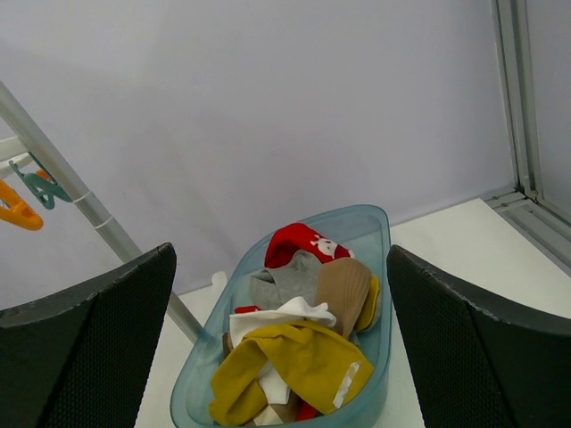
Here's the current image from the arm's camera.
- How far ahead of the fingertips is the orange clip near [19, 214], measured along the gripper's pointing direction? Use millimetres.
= 117
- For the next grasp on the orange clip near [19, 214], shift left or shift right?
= left
